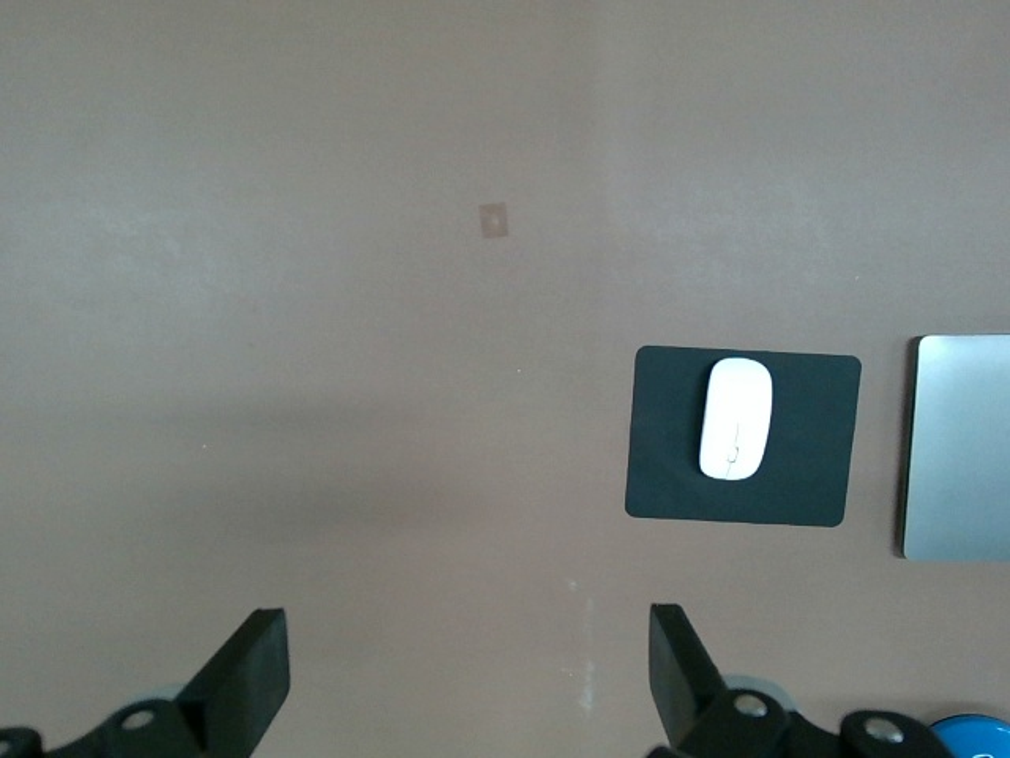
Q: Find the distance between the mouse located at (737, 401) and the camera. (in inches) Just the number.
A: 21.6
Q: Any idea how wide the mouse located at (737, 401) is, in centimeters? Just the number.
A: 6.0
